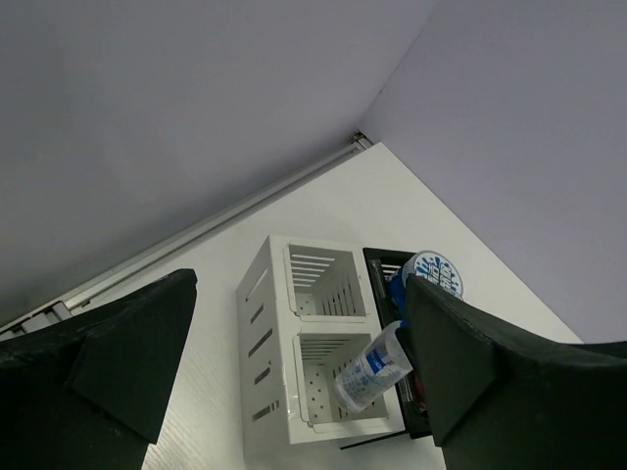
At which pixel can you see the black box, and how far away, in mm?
(384, 262), 431 mm

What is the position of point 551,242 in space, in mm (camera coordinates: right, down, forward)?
(415, 7, 667)

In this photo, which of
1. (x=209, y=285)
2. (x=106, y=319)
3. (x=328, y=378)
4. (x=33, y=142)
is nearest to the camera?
(x=106, y=319)

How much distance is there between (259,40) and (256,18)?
0.087ft

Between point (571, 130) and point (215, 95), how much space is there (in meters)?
0.525

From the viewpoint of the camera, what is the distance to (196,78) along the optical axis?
33.0 centimetres

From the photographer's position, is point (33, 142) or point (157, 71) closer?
point (33, 142)

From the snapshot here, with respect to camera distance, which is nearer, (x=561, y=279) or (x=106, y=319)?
(x=106, y=319)

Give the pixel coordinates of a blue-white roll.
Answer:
(436,274)

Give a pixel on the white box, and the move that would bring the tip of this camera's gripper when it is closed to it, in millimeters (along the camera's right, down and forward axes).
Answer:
(294, 362), offset (-10, 86, 169)

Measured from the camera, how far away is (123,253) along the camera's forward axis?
1.505ft

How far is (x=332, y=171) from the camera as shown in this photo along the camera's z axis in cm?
67.5

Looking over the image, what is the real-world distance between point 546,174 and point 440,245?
0.666 ft

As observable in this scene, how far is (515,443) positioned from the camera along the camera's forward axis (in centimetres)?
7.0

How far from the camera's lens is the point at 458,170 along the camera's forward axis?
2.342 feet

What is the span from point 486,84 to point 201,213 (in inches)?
19.36

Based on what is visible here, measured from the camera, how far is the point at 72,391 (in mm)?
75

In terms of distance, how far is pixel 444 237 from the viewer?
2.310ft

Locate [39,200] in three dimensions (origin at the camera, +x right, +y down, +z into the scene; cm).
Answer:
(-21.7, -3.0, 30.2)

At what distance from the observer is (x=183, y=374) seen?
39.8 centimetres
